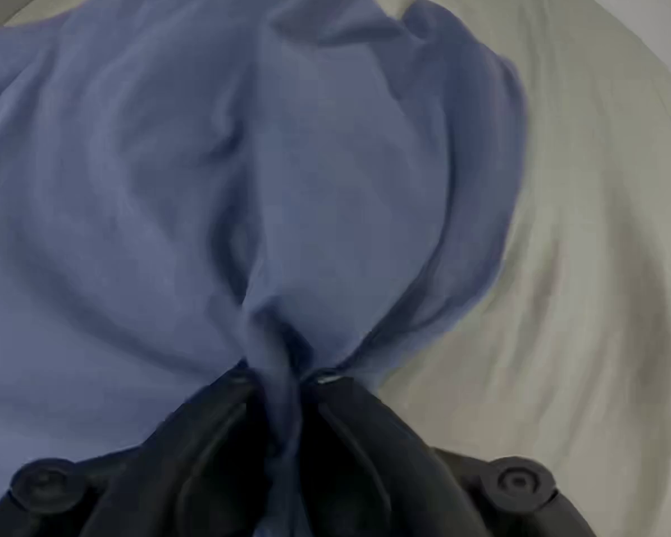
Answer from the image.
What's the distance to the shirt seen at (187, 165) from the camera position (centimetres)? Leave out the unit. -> 10.4
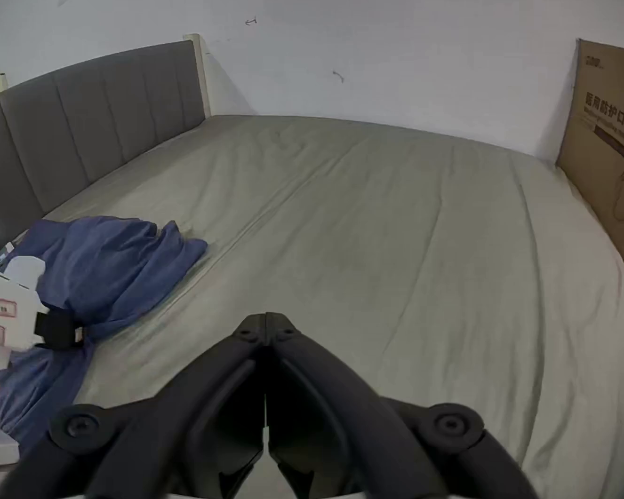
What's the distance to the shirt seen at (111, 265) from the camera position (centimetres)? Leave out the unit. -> 31.6
